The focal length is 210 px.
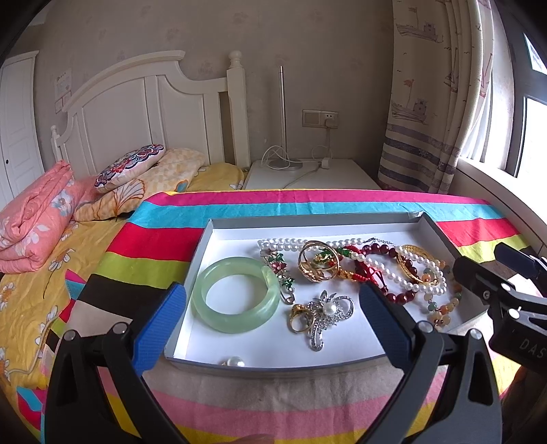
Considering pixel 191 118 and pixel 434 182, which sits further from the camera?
pixel 191 118

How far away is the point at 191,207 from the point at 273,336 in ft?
0.860

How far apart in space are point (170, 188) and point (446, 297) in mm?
805

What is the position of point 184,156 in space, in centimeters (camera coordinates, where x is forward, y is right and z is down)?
(87.1, -40.4, -31.4)

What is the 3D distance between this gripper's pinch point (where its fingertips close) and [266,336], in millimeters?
59

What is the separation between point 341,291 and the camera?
18.6 cm

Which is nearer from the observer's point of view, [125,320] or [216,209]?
[125,320]

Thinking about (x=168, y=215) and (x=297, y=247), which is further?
(x=168, y=215)

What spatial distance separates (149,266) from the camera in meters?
0.224

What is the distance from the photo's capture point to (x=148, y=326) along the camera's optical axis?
0.065 meters

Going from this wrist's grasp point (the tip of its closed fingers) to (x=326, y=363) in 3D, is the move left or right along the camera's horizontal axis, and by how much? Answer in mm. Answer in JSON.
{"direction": "right", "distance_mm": 41}

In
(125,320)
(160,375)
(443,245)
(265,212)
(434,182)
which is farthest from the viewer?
(434,182)

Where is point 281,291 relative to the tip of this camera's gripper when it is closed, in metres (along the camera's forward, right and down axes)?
(0.057, 0.008, 0.026)

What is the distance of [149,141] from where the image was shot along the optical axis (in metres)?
0.926

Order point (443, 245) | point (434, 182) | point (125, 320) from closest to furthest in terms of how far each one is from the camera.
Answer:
1. point (125, 320)
2. point (443, 245)
3. point (434, 182)

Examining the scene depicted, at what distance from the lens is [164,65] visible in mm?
704

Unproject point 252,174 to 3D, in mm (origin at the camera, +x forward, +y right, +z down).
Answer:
(852, -82, -208)

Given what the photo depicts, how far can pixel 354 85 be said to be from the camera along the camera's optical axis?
0.798 metres

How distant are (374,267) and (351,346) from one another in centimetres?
8.0

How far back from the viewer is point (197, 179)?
841mm

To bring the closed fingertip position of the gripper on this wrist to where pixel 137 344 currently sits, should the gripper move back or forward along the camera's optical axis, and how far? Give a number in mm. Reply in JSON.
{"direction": "back", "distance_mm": 75}

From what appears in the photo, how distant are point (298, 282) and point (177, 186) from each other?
688 millimetres

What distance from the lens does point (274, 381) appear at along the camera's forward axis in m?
0.122

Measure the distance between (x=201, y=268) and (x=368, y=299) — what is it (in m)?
0.160

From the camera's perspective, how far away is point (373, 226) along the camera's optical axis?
252 mm

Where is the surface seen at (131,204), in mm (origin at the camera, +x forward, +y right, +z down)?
(628, -505, -73)
